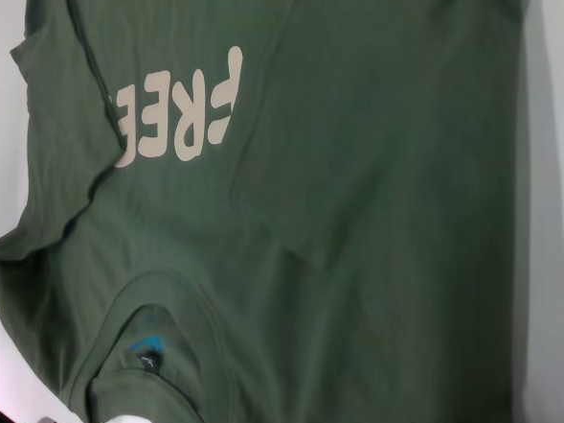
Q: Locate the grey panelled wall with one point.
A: not in view
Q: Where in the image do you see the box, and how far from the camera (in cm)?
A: box not found
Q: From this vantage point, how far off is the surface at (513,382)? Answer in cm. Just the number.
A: 19
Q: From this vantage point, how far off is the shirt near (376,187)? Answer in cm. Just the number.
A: 22
